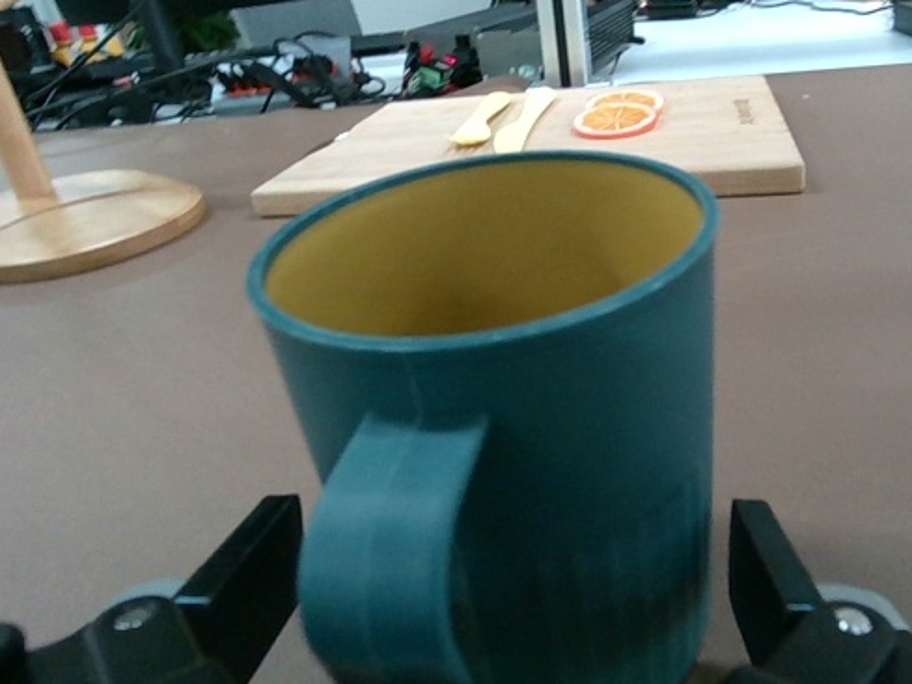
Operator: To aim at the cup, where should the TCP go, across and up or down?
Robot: right: 5 mm / up: 51 mm
